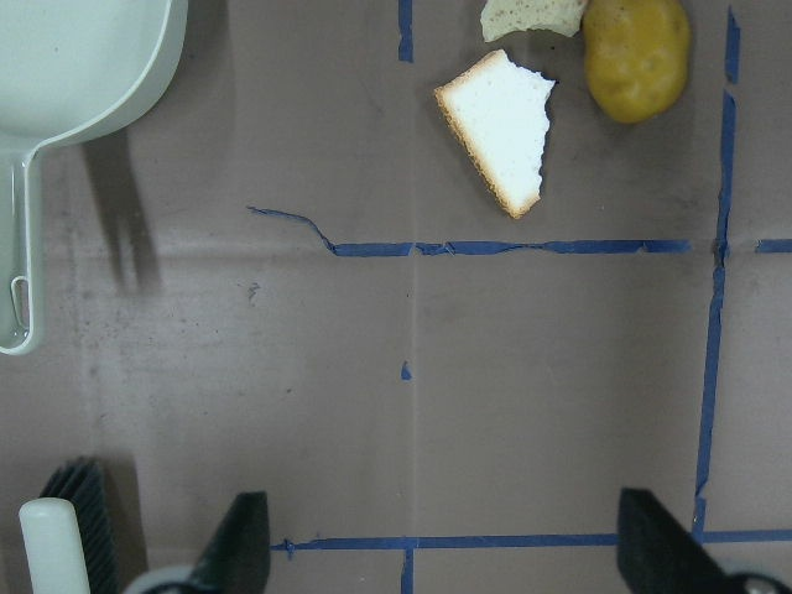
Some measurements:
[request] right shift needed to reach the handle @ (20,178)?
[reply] no
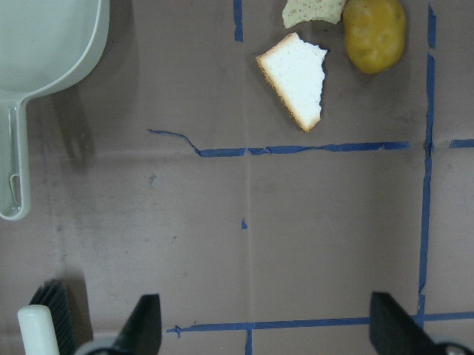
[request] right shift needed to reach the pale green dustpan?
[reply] no
